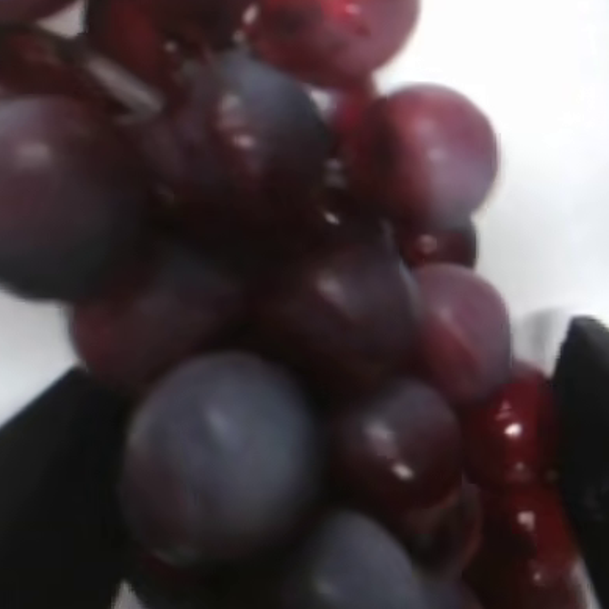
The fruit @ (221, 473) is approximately 0.02 meters in width.
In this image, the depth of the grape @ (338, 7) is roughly 0.09 meters.
